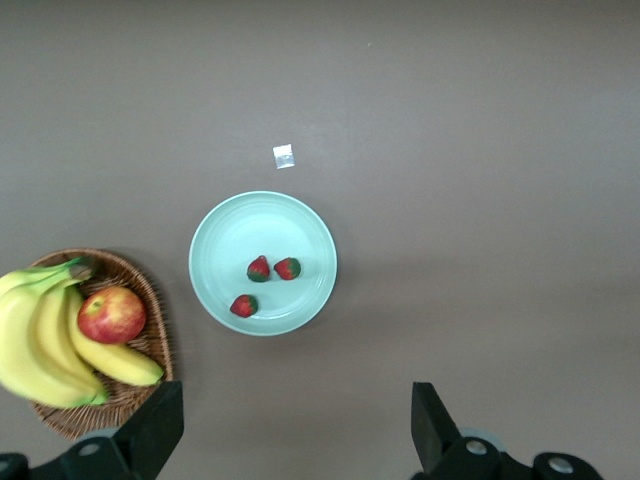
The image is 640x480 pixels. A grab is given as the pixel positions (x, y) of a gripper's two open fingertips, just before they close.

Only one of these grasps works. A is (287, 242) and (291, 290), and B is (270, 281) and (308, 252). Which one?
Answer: A

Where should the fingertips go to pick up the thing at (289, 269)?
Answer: [[287, 249], [288, 283]]

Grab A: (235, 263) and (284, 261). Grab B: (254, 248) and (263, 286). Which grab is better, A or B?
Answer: B

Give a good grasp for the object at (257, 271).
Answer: [[252, 254], [267, 283]]

